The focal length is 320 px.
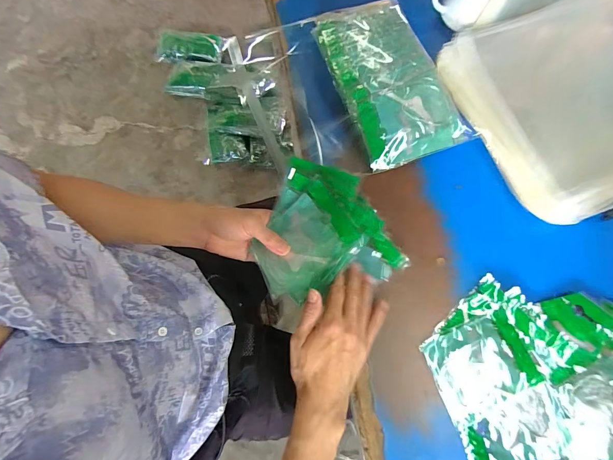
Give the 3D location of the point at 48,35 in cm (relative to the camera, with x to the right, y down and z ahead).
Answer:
(-114.2, -86.0, 141.9)

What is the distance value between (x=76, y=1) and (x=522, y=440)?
219.4cm

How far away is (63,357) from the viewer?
227mm

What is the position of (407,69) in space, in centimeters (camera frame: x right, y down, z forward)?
(14.9, -23.5, 46.4)

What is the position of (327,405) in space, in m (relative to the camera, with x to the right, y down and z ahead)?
(0.023, 0.189, 0.340)

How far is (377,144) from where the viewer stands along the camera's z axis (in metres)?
0.464

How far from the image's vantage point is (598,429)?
38.8cm

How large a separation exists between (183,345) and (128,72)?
1420 millimetres

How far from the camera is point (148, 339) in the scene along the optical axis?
0.382m

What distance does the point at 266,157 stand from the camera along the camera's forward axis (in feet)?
4.119

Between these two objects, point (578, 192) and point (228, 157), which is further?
point (228, 157)

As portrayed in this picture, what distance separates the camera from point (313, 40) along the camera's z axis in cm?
52.7

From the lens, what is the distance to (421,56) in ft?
1.531

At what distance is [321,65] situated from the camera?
55.4 centimetres

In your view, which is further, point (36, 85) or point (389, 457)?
point (36, 85)

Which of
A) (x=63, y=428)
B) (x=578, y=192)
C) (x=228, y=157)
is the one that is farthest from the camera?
(x=228, y=157)

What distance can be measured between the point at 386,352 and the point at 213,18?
5.705 ft

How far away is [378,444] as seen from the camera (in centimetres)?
38.4

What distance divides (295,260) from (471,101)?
369 mm

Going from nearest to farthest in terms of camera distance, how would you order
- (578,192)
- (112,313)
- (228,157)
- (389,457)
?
(112,313) < (389,457) < (578,192) < (228,157)

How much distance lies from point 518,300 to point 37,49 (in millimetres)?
1978

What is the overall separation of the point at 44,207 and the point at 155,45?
1435 mm

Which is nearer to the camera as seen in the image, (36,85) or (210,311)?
(210,311)
